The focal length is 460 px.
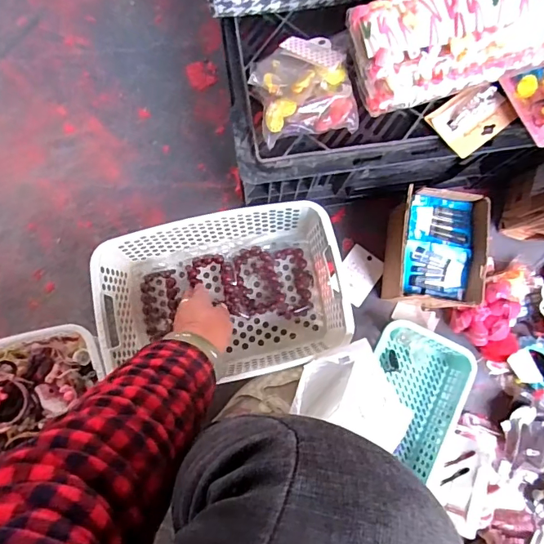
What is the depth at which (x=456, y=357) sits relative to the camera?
1.980 feet

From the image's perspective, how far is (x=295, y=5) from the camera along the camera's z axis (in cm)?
47.6

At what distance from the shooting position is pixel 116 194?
0.654 meters

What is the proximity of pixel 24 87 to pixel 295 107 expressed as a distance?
45.8 cm

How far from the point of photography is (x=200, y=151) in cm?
66.6

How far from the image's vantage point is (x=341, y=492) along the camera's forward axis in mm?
195

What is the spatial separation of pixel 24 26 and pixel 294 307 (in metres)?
0.576

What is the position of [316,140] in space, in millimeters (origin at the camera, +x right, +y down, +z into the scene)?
(46, -137, 475)

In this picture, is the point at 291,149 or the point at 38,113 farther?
the point at 38,113

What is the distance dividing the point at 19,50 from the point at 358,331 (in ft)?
2.105

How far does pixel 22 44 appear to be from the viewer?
2.205ft

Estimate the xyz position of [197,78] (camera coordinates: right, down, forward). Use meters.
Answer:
(-0.111, -0.288, 0.680)

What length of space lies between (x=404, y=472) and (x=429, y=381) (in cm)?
43.2

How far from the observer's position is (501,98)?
0.490m

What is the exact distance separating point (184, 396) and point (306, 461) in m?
0.208

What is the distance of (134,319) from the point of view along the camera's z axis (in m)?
0.630

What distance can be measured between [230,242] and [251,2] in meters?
0.292

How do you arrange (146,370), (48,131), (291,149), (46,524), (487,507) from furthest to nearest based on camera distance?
(48,131), (487,507), (291,149), (146,370), (46,524)

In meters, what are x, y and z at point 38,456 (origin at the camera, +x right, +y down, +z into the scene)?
(-0.137, 0.109, 0.269)

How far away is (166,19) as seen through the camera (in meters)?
0.693

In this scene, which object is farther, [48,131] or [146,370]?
[48,131]

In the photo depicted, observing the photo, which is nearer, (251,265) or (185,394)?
(185,394)

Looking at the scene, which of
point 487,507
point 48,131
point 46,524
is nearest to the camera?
point 46,524
